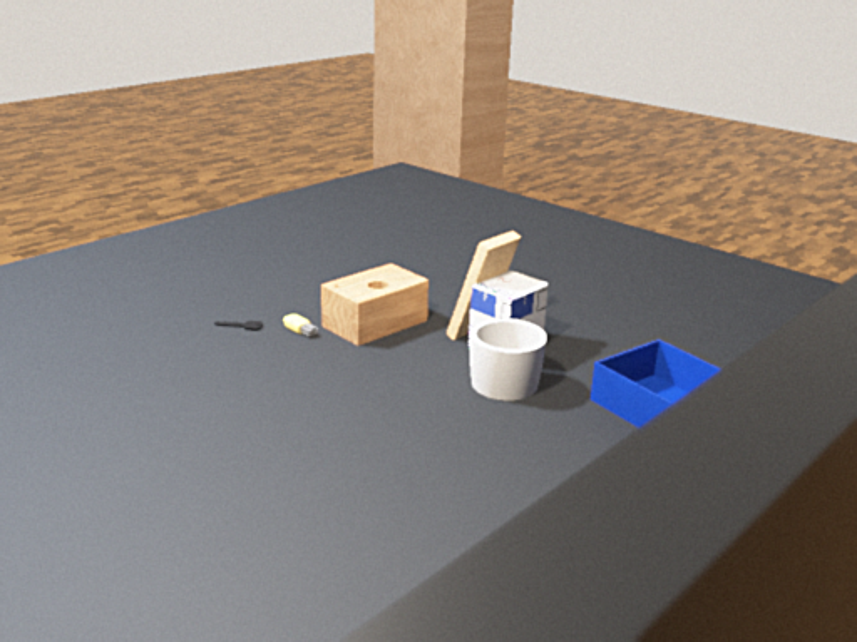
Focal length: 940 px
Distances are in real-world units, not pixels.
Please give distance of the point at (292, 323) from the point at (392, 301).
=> Around 11 cm.
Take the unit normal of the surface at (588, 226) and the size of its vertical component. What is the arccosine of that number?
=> Around 0°.
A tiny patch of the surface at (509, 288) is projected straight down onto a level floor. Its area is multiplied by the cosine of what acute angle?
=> Around 0°.
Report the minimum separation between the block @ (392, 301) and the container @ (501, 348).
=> Around 12 cm.
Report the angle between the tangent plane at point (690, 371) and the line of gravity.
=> Around 0°.
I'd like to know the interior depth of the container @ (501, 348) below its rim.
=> Around 5 cm.
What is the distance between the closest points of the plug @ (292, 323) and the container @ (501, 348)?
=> Around 18 cm.
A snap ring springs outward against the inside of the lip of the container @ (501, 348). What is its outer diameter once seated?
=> Around 6 cm.
